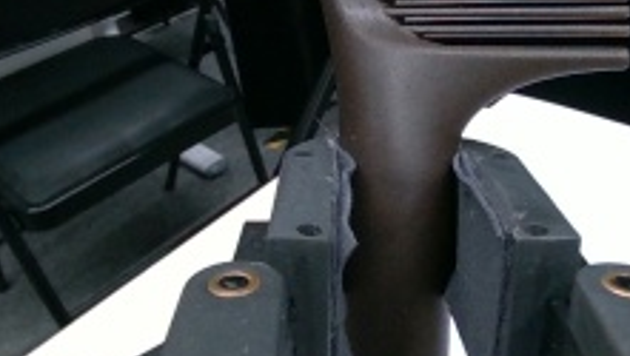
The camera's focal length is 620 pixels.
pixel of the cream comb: no cream comb in view
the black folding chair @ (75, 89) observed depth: 1068 mm
